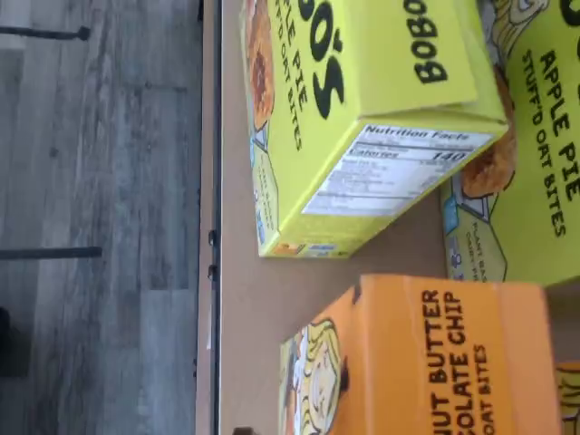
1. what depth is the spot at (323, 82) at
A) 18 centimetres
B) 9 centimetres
A
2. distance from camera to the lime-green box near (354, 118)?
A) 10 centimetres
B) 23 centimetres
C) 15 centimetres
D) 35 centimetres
C
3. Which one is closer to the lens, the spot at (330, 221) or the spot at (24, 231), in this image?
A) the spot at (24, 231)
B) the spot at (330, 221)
B
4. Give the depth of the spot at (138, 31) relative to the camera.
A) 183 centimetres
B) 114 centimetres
B
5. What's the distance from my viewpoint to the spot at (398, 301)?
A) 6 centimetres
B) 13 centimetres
B
